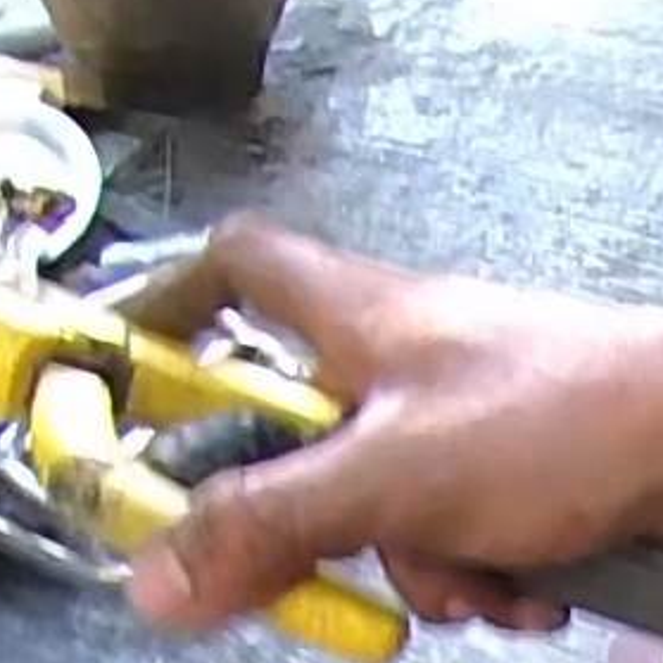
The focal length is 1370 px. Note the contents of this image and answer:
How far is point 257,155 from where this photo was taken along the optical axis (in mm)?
1425

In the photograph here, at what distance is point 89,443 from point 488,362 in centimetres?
9.3

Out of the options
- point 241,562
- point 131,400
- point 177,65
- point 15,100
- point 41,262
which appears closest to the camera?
point 241,562

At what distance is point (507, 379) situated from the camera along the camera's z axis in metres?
0.289

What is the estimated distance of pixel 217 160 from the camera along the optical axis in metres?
1.421

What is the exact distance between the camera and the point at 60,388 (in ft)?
1.102

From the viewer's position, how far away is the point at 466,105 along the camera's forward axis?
1492mm

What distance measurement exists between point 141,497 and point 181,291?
0.252 feet

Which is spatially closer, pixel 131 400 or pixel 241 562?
pixel 241 562

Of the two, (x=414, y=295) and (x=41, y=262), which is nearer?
(x=414, y=295)

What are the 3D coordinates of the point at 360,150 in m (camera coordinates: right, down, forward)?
(0.030, -0.189, 1.441)

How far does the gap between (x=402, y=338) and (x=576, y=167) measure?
1116 millimetres

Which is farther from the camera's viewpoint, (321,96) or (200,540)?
(321,96)

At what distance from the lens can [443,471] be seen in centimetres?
27.8

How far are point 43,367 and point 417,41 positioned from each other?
1.373 metres

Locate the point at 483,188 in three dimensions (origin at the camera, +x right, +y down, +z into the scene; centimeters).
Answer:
(15.3, -14.3, 137.4)

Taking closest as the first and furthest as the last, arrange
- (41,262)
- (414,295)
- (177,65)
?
(414,295) < (41,262) < (177,65)

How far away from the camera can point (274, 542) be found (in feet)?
0.889

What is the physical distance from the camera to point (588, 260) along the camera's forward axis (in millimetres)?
1264

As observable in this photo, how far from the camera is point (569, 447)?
0.922 ft

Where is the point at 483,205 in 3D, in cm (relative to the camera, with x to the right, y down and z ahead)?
(15.0, -12.4, 134.9)

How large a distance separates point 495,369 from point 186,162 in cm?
115.4

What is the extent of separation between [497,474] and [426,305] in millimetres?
52
